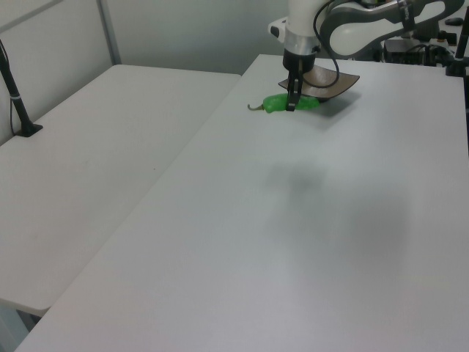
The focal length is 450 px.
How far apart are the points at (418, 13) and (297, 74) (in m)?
0.311
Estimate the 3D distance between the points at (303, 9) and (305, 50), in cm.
9.7
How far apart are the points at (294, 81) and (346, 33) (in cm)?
23.4
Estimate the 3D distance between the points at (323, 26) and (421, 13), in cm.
17.9
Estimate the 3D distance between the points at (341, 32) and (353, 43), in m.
0.034
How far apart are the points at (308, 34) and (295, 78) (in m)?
0.122
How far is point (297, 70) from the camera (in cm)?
105.3
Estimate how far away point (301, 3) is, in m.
0.926
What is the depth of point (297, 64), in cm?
104.2
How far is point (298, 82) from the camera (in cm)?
107.6
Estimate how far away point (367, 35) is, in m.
0.860
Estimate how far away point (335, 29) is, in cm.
86.2
